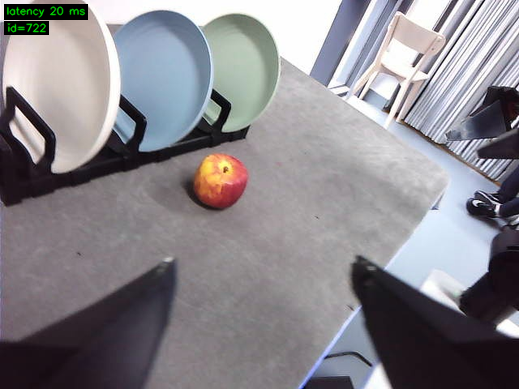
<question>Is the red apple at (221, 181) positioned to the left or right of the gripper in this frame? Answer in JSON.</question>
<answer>{"estimate": "left"}</answer>
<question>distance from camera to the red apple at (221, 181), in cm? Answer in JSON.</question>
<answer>{"estimate_cm": 47.9}</answer>
